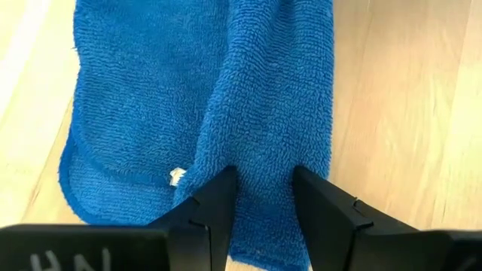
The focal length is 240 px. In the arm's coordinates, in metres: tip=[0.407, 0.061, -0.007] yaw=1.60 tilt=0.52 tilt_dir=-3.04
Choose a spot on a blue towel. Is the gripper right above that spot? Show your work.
Blue towel: pixel (260, 161)
Going straight down, the gripper lands at: (265, 180)
Error right in the picture ≈ -0.003 m
Error up in the picture ≈ 0.007 m
Picture right, in the arm's axes = (cos(yaw), sin(yaw)) = (cos(1.60), sin(1.60)) = (-0.029, 1.000)
Picture up, in the arm's axes = (-sin(yaw), cos(yaw)) = (-1.000, -0.029)
Move = error right × picture right + error up × picture up = -0.003 × (-0.029, 1.000) + 0.007 × (-1.000, -0.029) = (-0.007, -0.003) m
Target = tip + move = (0.407, 0.061) + (-0.007, -0.003) = (0.400, 0.058) m
Distance to move = √((-0.007)² + (-0.003)²) = 0.008 m
Lined up (within 0.02 m)? 0.008 < 0.02, so yes
